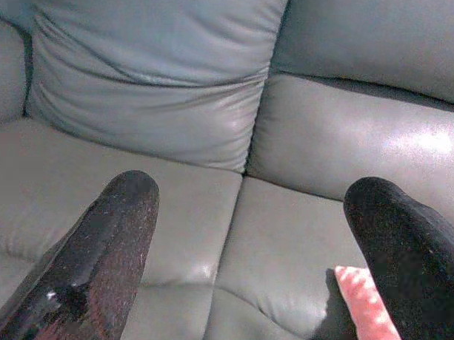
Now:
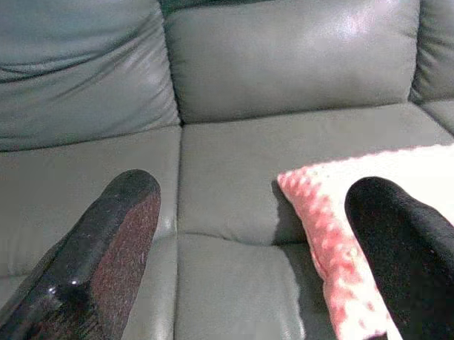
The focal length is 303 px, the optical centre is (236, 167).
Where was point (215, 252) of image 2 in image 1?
[248, 324]
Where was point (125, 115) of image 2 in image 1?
[198, 147]
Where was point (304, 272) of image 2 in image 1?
out of view
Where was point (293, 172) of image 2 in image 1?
[357, 270]
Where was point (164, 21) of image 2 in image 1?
[267, 78]
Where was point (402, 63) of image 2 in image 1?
out of view
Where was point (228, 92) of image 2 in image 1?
[303, 162]
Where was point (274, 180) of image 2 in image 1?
[330, 269]
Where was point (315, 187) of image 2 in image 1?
hidden
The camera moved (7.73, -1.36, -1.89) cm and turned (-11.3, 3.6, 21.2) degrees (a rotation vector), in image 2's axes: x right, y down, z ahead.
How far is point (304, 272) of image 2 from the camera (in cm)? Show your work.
In image 1: out of view, so can't triangulate
Depth by eye ≈ 38.5 cm
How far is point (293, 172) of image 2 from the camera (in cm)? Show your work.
In image 1: (357, 270)
Lens distortion: small
Corrected for the turn = (357, 270) rotated by (11.3, -3.6, -21.2) degrees = (349, 163)
Parallax in x = 349 − 293 = 56 px
Pixels from centre = 349 − 236 = 113 px
Depth = (focal length × move right − pixels from centre × move ahead) ÷ parallax = (303 × 7.73 − 113 × (-1.89)) ÷ 56 = (2342.19 − (-213.57)) ÷ 56 = 2555.76 ÷ 56 = 45.6 cm
